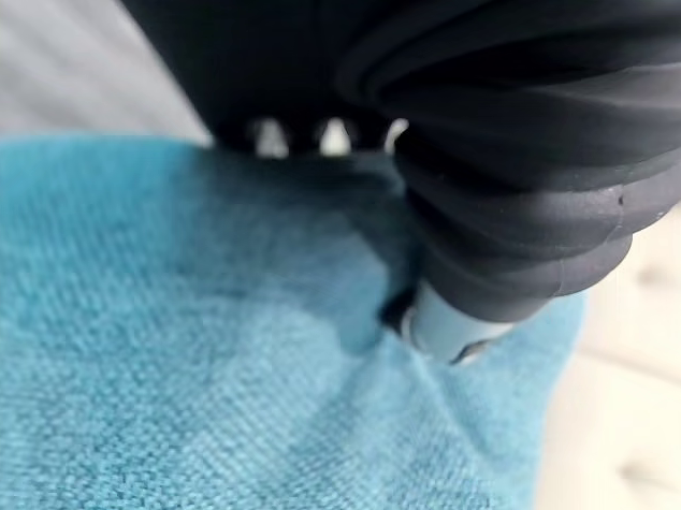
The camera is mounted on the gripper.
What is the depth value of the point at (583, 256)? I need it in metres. 0.076 meters
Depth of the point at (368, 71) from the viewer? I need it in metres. 0.072 meters
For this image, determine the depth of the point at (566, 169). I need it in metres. 0.063 meters
